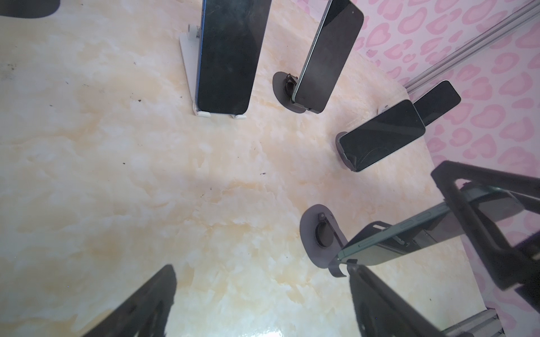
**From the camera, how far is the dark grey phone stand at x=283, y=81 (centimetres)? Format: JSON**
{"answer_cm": 36.2}

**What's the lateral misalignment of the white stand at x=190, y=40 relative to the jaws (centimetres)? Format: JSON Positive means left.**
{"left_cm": 10.0}

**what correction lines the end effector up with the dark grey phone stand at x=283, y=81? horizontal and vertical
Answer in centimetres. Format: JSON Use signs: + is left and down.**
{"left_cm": -4.5, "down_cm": -6.5}

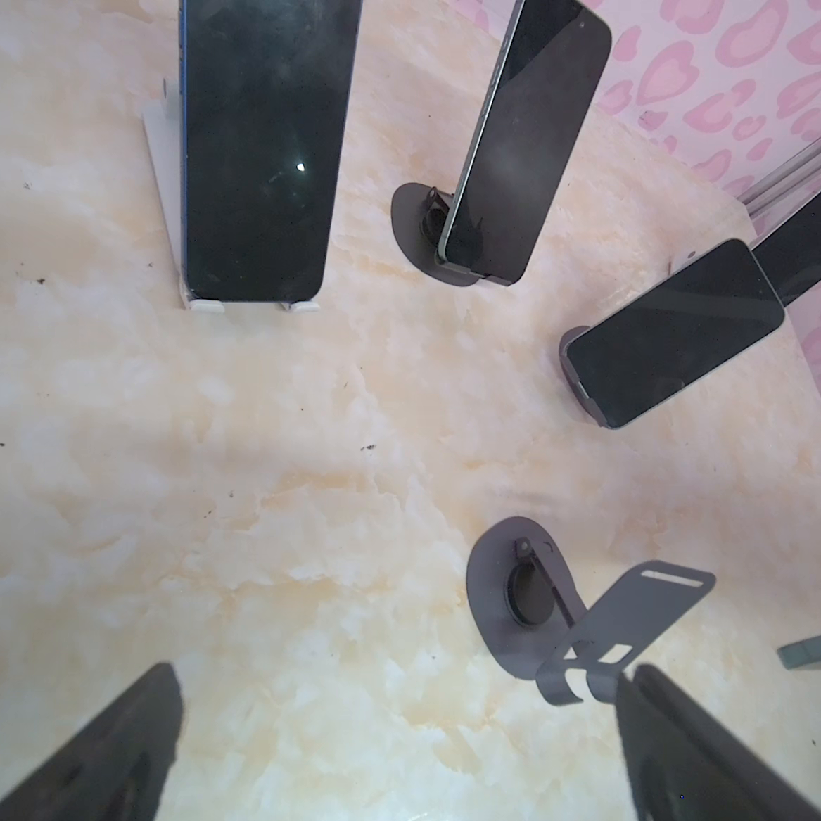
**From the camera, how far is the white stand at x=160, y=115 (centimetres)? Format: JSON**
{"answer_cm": 26.6}

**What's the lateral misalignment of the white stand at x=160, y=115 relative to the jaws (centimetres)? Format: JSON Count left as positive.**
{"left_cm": 13.0}

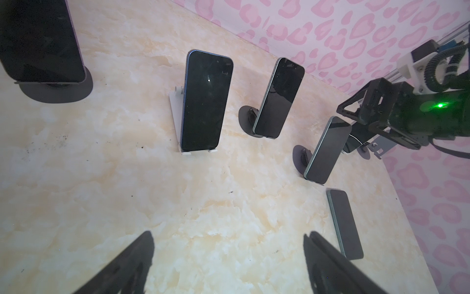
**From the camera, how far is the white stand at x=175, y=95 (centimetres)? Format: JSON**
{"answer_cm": 32.6}

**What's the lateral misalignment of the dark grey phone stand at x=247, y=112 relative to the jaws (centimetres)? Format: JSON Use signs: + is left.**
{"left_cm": -5.0}

